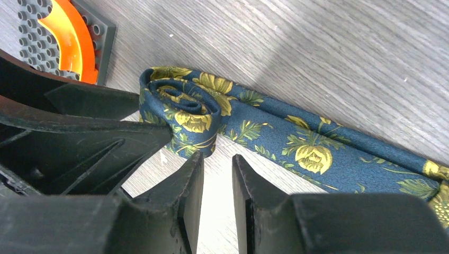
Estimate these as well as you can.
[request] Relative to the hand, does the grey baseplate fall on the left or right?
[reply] left
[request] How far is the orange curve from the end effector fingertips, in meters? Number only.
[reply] 0.192
